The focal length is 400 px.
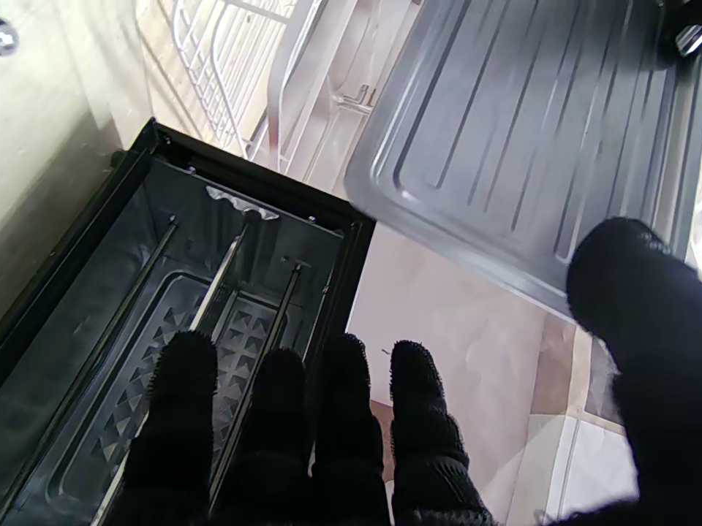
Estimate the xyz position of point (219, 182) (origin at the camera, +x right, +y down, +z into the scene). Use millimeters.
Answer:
(-94, -58, 290)

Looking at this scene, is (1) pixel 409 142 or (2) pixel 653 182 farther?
(2) pixel 653 182

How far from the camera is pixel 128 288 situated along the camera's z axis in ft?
1.123

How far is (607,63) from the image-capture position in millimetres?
218

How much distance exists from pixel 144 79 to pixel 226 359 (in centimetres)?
24.8

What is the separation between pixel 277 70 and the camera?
0.869 feet

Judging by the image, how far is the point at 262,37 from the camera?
48.1 centimetres

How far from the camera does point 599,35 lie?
22.1 cm

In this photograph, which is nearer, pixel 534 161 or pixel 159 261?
pixel 534 161

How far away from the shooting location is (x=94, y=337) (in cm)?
32.2

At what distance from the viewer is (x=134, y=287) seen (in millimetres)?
348

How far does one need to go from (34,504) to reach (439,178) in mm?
372

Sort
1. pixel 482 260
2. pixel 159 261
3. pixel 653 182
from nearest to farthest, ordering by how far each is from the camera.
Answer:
pixel 482 260
pixel 653 182
pixel 159 261

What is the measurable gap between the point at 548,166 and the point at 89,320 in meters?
0.324

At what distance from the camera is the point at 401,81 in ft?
0.558

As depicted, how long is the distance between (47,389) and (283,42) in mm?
291

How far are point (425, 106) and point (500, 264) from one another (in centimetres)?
7.5

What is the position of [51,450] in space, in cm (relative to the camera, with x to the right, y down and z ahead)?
(-22.5, 14.2, 30.7)

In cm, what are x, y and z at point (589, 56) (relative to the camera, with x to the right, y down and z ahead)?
(13.2, -11.4, 21.4)

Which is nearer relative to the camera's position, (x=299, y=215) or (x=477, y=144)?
(x=477, y=144)

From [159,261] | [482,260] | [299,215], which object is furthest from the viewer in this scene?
[159,261]

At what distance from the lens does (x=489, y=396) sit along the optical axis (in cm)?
65.9

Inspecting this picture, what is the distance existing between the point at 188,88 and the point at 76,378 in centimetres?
25.6
